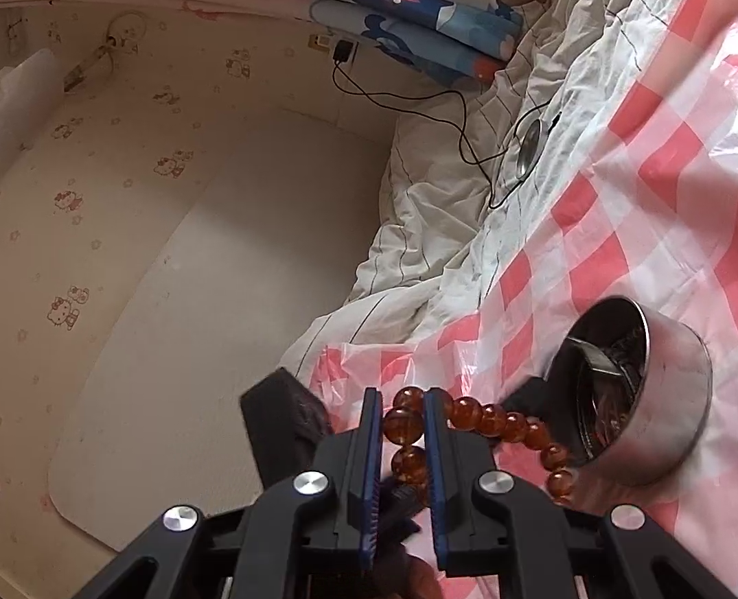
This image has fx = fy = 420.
[request] Now find how far the tin at 669,408 is from the floor at 195,320. I need it in cm.
[reply] 94.4
[request] Need depth of the tin at 669,408 from the camera. I need it in cm.
[reply] 15.2
[request] How far apart are the spot at 261,286 and the spot at 309,521 in real space, point to point, in cm?
[reply] 96.6
[request] how far away is the floor at 195,320 from the camera in this shot
I need it in cm.
[reply] 92.6
[request] Quick one: depth of the spot at 261,286, in cm?
[reply] 100.2
[request] Which is nearer in depth, the spot at 531,158 or the spot at 465,184?
[reply] spot at 531,158
